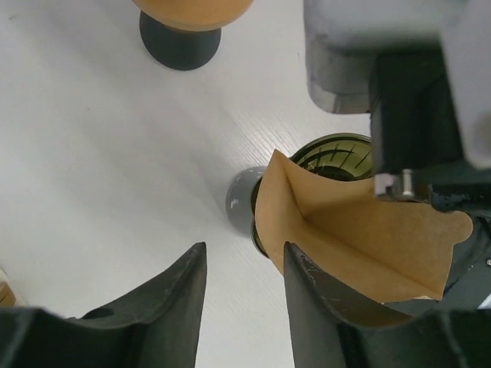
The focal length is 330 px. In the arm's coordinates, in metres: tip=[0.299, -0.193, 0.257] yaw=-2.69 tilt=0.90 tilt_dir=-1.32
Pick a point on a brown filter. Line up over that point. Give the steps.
Brown filter: pixel (390, 250)
Spot straight below the gripper: (197, 221)
Gap right in the image ≈ 0.098 m
Gap up in the image ≈ -0.010 m
Image right, in the arm's axes = (cos(yaw), sin(yaw)) = (cos(-2.69), sin(-2.69)) = (-0.900, -0.436)
Image up, in the arm's axes = (-sin(yaw), cos(yaw)) = (0.436, -0.900)
Move = gap right × image right + gap up × image up = 0.098 × (-0.900, -0.436) + (-0.010) × (0.436, -0.900) = (-0.093, -0.034) m
New position = tip + move = (0.299, -0.193) + (-0.093, -0.034) = (0.206, -0.227) m
Distance to move = √((-0.093)² + (-0.034)²) = 0.099 m
Lined up already (within 0.02 m)? 0.099 ≥ 0.02, so no
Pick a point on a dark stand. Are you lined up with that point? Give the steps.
Dark stand: pixel (180, 50)
Spot straight below the gripper: (197, 221)
Gap right in the image ≈ -0.019 m
Gap up in the image ≈ 0.183 m
Image right, in the arm's axes = (cos(yaw), sin(yaw)) = (cos(-2.69), sin(-2.69)) = (-0.900, -0.436)
Image up, in the arm's axes = (-sin(yaw), cos(yaw)) = (0.436, -0.900)
Move = gap right × image right + gap up × image up = -0.019 × (-0.900, -0.436) + 0.183 × (0.436, -0.900) = (0.097, -0.156) m
New position = tip + move = (0.299, -0.193) + (0.097, -0.156) = (0.396, -0.349) m
Distance to move = √(0.097² + (-0.156)²) = 0.184 m
Lined up (within 0.02 m)? 0.184 ≥ 0.02, so no
